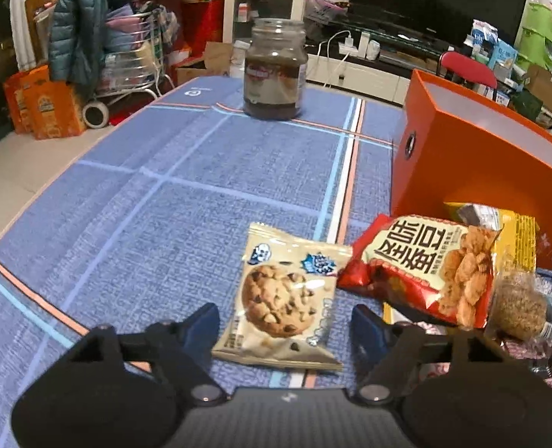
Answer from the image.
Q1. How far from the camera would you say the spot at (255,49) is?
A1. 11.7 inches

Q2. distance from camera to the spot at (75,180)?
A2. 9.7 inches

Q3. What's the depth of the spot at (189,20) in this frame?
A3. 50.7 inches

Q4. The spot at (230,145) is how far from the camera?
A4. 11.8 inches

